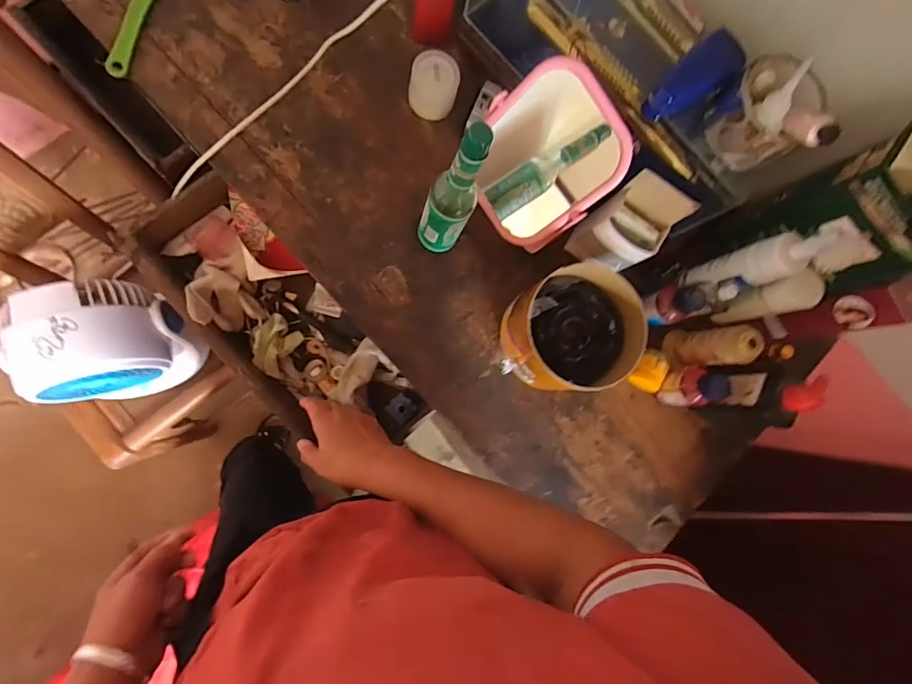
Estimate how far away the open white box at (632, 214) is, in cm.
54.2
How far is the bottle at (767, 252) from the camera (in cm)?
52.2
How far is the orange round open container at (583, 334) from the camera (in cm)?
53.9
